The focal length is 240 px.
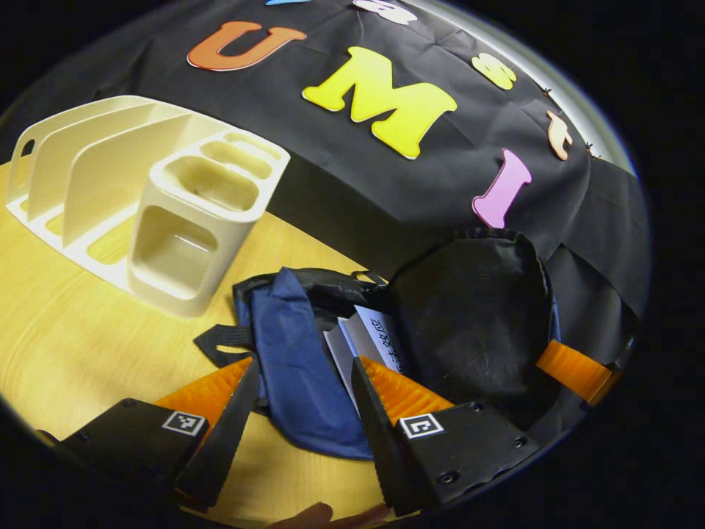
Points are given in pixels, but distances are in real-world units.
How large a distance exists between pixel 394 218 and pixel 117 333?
24.42 inches

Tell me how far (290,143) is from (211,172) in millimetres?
364

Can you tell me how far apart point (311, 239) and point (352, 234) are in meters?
0.110

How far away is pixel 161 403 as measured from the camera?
2.21 inches

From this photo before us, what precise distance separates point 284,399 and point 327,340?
0.111 metres

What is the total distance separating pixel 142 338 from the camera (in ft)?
0.429

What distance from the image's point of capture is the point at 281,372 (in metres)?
0.194

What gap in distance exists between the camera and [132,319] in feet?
0.439

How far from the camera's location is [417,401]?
0.089 metres

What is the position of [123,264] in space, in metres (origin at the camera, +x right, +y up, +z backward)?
(-0.247, 0.001, -0.162)

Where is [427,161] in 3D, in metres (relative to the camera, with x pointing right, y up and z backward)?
(0.213, 0.309, -0.548)

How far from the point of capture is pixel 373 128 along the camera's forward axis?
48.8 centimetres

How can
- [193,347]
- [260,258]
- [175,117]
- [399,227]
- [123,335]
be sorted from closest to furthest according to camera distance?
[123,335]
[193,347]
[175,117]
[260,258]
[399,227]

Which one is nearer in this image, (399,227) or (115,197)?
(115,197)

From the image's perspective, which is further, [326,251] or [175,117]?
[326,251]

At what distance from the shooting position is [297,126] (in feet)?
1.484

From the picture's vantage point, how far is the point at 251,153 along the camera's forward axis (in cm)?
22.5
